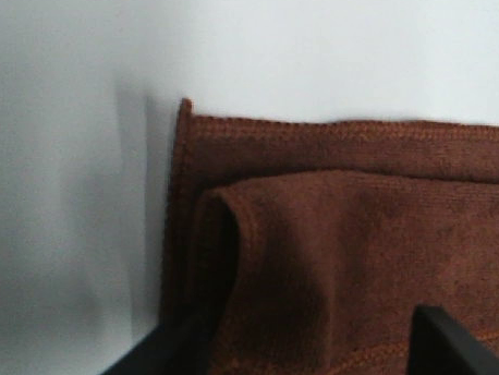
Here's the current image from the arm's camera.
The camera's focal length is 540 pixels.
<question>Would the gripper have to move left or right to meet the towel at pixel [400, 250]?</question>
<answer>right</answer>
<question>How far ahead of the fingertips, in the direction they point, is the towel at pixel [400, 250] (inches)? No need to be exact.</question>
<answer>2 in</answer>
